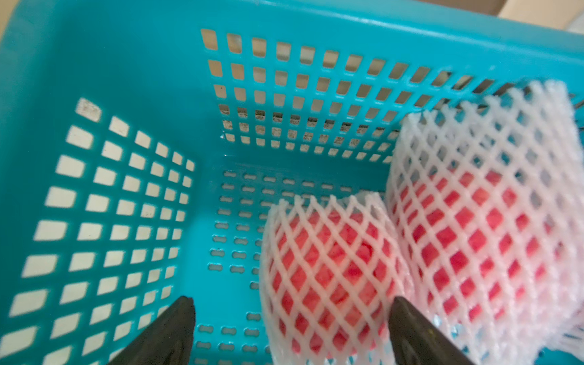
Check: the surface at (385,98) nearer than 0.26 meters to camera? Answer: Yes.
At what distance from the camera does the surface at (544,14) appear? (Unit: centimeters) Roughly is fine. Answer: 13
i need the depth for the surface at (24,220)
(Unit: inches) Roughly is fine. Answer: 3
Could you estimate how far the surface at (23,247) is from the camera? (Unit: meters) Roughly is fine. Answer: 0.07
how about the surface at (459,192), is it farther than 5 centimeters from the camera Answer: Yes.
